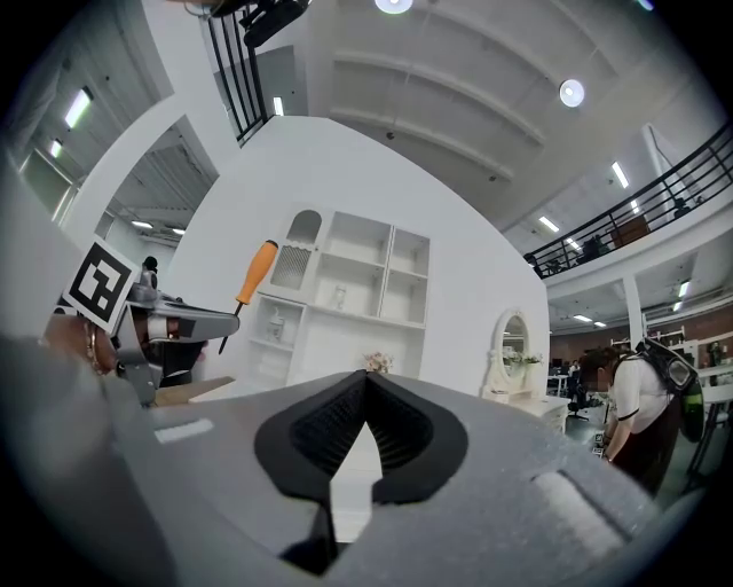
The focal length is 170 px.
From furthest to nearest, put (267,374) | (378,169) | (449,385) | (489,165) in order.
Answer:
(489,165)
(378,169)
(449,385)
(267,374)

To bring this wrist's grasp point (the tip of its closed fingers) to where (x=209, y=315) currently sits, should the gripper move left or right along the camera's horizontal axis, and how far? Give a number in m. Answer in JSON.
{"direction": "left", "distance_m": 0.161}

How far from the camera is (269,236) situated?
1150mm

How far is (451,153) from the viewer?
344.0cm

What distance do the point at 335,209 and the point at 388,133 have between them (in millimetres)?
3981

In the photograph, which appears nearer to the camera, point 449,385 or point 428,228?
point 449,385

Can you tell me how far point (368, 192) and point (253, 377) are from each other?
1625mm

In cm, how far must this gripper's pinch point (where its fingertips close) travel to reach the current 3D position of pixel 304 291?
84.0

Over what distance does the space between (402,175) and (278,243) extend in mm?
1373

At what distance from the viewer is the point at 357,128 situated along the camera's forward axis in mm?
3283

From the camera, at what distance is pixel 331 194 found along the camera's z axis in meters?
1.327

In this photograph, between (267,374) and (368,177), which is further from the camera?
(368,177)

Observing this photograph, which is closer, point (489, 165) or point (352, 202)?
point (352, 202)

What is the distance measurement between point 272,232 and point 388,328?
1.103 m

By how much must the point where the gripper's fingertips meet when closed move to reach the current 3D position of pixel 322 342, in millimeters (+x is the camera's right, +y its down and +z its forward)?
(-276, 289, 966)

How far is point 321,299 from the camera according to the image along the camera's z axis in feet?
3.706

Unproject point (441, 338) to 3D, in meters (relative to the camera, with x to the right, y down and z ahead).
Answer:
(0.557, 0.366, 1.193)

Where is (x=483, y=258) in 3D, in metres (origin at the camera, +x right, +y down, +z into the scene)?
(1.129, -0.296, 1.460)

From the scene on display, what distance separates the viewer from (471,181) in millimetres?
3747

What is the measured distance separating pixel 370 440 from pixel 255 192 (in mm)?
1850

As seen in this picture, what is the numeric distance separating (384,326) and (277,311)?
681 millimetres

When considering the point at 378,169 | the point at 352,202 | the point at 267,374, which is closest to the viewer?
the point at 267,374

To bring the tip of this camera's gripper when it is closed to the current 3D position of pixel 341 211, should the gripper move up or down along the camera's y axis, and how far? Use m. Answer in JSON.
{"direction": "up", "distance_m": 0.552}

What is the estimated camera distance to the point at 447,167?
3688 mm

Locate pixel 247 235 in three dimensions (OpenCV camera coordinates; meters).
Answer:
(-0.890, -0.405, 1.125)

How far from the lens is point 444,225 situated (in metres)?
1.462

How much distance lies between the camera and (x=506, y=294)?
4.659 ft
